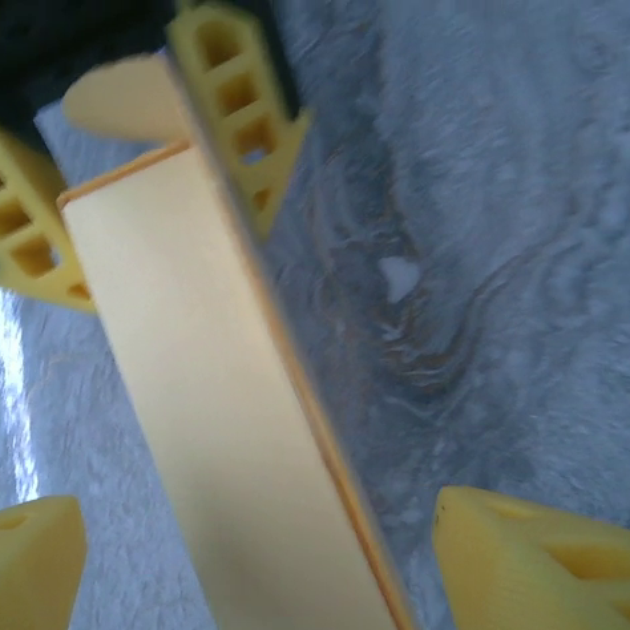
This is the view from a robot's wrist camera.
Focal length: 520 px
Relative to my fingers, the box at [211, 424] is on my left.
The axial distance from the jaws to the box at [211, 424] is 2.7 cm.
